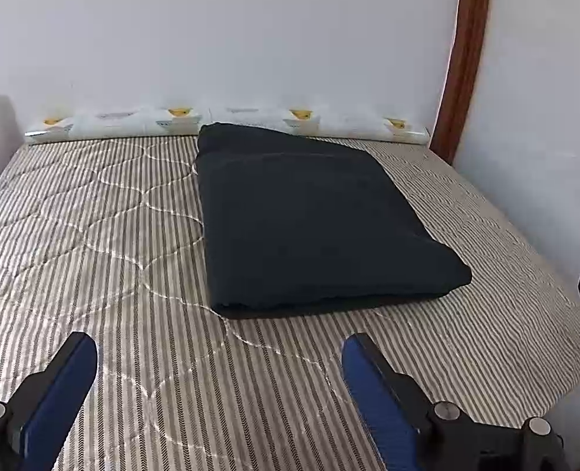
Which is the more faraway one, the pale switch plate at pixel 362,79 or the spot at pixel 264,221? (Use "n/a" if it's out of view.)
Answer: n/a
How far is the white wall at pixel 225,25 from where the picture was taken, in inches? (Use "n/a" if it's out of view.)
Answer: 24.3
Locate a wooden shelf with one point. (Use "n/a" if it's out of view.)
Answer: n/a
